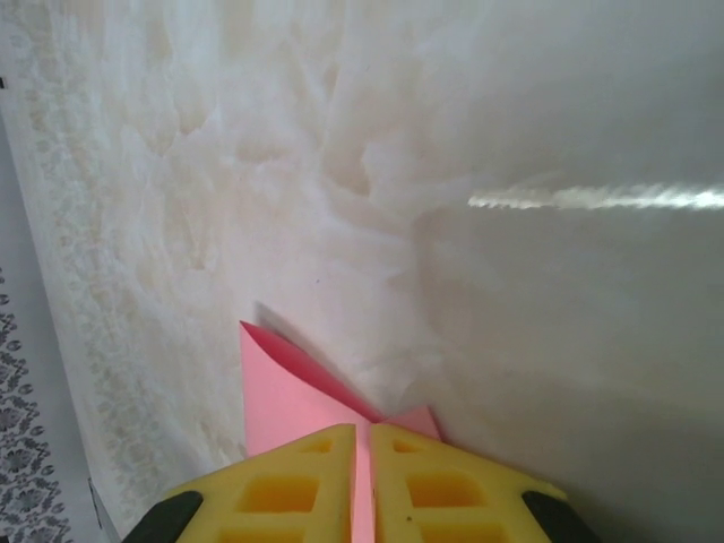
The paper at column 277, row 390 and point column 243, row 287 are 0.032 m apart.
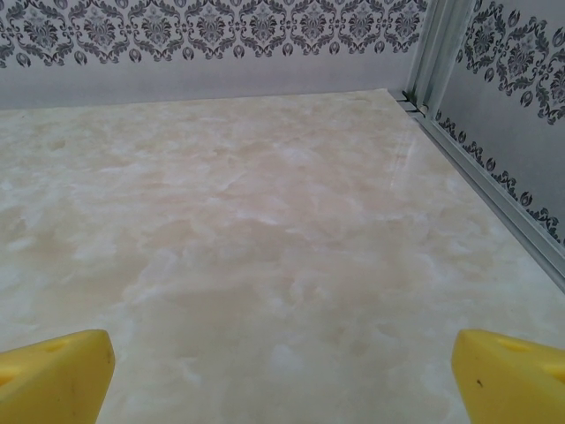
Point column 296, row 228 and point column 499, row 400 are 0.227 m apart.
